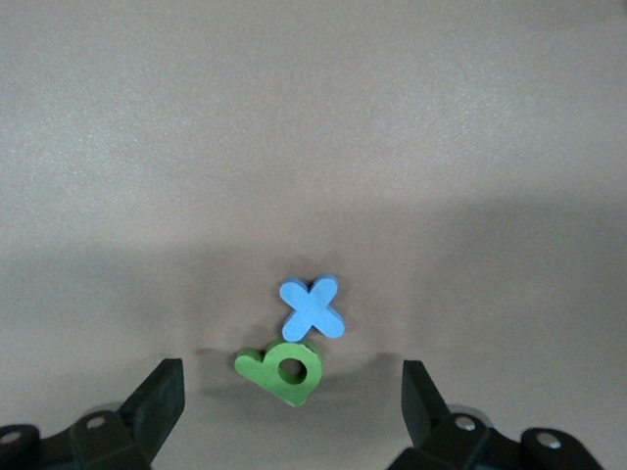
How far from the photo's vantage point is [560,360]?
6.09 inches

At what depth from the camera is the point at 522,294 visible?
5.95 inches

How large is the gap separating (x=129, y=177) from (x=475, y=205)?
0.438 ft

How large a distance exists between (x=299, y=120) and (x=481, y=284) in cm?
9.6

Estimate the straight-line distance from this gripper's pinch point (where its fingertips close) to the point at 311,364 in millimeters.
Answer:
24

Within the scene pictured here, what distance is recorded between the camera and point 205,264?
14.9cm

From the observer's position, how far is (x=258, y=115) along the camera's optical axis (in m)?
0.14

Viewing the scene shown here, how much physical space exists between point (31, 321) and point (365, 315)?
13.5cm

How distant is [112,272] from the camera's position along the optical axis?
0.491 ft

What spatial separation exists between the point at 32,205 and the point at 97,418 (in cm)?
9.0

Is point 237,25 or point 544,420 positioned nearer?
point 237,25

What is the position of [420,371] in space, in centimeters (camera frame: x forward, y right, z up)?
(13.9, 3.8, -4.9)

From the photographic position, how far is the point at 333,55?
139 mm

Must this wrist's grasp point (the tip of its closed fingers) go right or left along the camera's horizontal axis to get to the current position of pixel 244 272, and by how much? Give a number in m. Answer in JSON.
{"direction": "left", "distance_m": 0.018}

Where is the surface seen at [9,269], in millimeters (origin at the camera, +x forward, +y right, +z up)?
(150, -122, -12)

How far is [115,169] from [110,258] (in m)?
0.04

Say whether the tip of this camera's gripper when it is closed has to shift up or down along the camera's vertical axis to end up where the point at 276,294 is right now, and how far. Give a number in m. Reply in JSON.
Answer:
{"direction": "up", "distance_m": 0.040}

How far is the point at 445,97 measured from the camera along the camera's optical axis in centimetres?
14.1

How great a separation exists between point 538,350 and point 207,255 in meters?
0.14

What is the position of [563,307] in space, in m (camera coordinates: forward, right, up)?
(0.152, 0.100, -0.028)

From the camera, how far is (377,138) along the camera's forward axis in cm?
14.3

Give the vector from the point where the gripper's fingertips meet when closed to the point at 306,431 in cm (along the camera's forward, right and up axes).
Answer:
(-0.6, 0.6, -1.9)

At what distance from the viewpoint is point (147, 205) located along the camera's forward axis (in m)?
0.15
